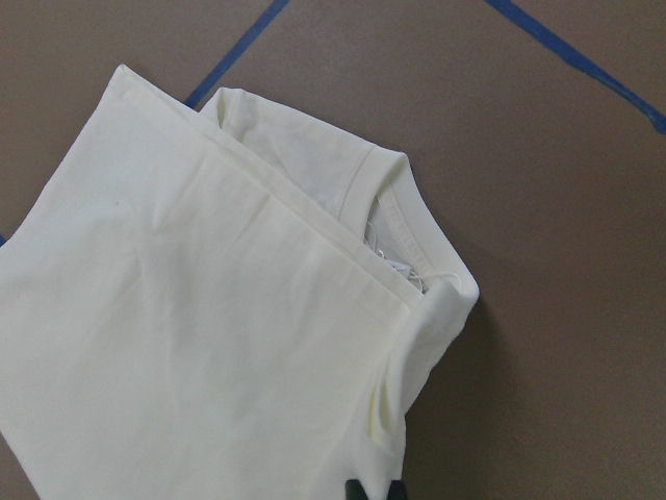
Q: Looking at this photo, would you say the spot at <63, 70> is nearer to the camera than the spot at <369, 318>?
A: No
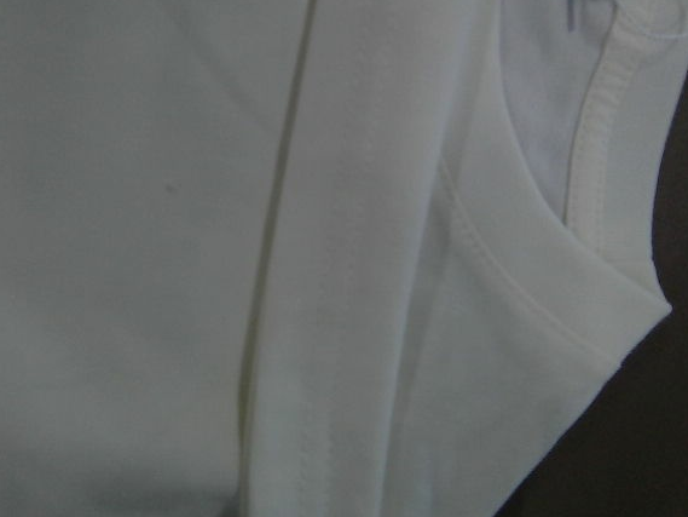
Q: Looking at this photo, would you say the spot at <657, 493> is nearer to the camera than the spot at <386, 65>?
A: No
